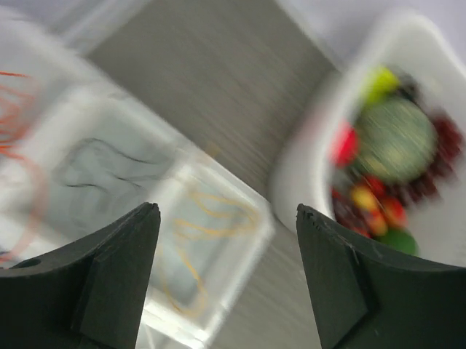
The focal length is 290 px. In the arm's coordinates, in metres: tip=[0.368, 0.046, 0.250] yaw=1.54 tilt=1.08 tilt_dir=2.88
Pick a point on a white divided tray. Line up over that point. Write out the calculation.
White divided tray: pixel (109, 156)
Spot straight below the gripper: (167, 215)
Gap right in the picture ~ -0.058 m
Gap up in the picture ~ 0.070 m
Picture right, in the arm's axes = (cos(yaw), sin(yaw)) = (cos(1.54), sin(1.54)) = (0.031, 1.000)
Picture up, in the arm's axes = (-sin(yaw), cos(yaw)) = (-1.000, 0.031)
Move = gap right * picture right + gap up * picture up = -0.058 * (0.031, 1.000) + 0.070 * (-1.000, 0.031) = (-0.072, -0.056) m
Target = tip + move = (0.368, 0.046) + (-0.072, -0.056) = (0.296, -0.010) m
Length of the move = sqrt((-0.072)**2 + (-0.056)**2) = 0.091 m
Already lined up (within 0.02 m)? 0.091 >= 0.02, so no
